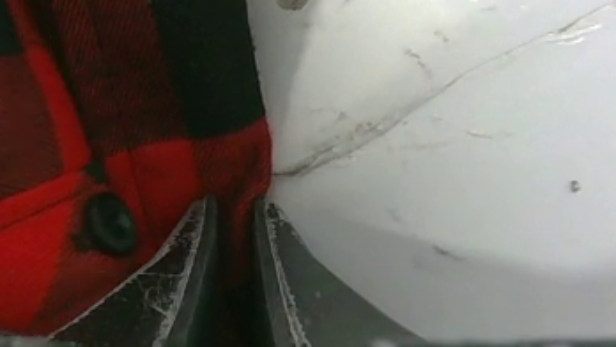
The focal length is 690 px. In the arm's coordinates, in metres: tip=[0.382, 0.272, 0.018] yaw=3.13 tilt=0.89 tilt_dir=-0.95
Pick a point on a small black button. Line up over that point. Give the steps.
Small black button: at (108, 220)
Going straight down, the gripper lands at: (235, 222)
Error right in the picture: about -0.008 m
Error up in the picture: about 0.007 m
Picture right, in the arm's axes = (cos(yaw), sin(yaw)) = (cos(3.13), sin(3.13)) = (-1.000, 0.012)
Picture up, in the arm's axes = (-sin(yaw), cos(yaw)) = (-0.012, -1.000)
Move = error right * picture right + error up * picture up = -0.008 * (-1.000, 0.012) + 0.007 * (-0.012, -1.000) = (0.008, -0.007) m
New position = tip + move = (0.382, 0.272) + (0.008, -0.007) = (0.390, 0.265) m
Distance to move = sqrt(0.008^2 + (-0.007)^2) = 0.011 m
Lined up to begin with (within 0.02 m)? 0.011 < 0.02, so yes
